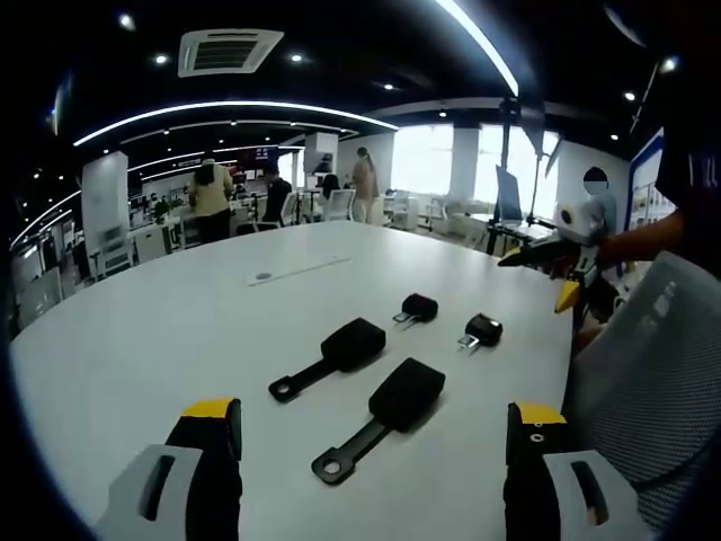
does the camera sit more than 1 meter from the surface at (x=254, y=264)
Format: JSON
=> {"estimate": false}
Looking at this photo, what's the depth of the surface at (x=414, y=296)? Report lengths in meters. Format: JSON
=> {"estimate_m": 0.397}
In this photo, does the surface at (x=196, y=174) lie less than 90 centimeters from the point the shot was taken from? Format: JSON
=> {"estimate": false}
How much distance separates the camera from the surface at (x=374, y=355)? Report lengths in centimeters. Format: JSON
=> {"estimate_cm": 29.8}
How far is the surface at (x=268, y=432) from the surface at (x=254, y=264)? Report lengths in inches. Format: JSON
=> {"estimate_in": 19.6}
